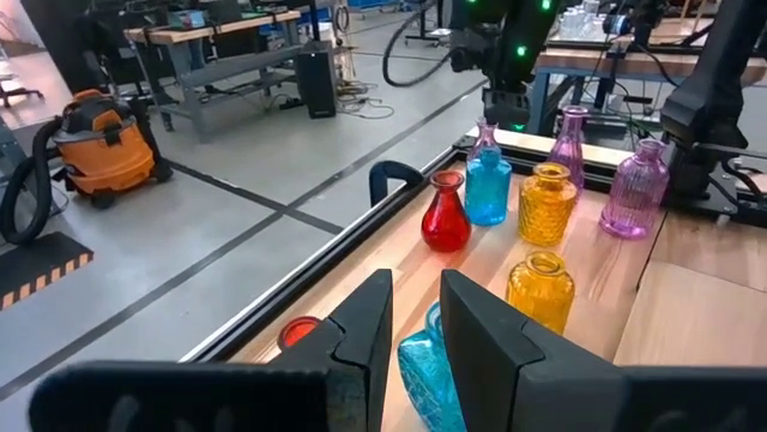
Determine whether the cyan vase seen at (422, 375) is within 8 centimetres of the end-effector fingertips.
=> nope
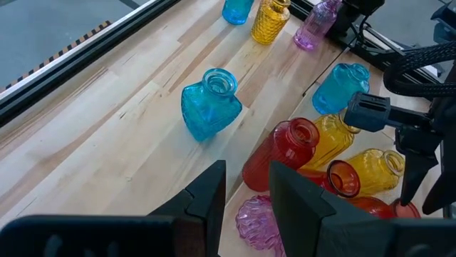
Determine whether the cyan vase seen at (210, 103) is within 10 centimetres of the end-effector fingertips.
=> nope
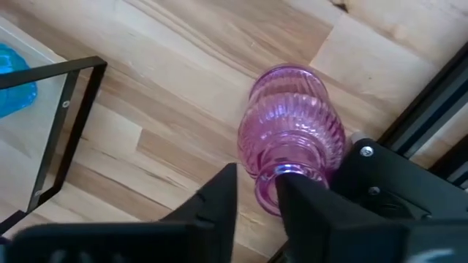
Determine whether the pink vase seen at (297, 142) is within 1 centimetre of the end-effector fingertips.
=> nope
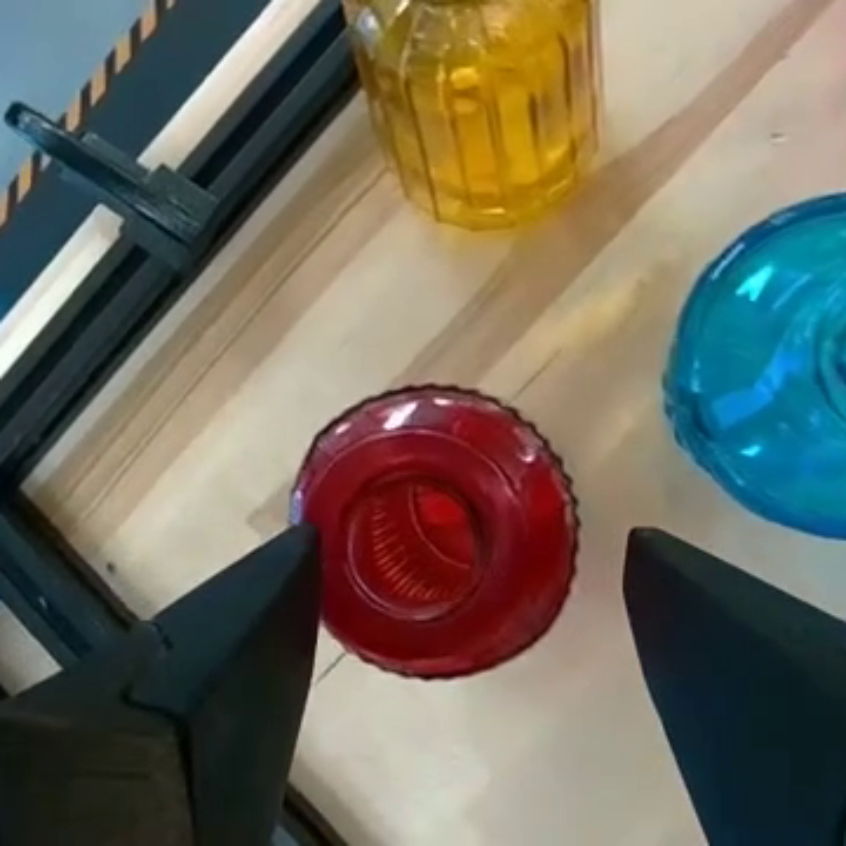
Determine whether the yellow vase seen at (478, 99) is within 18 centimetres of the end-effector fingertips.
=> yep
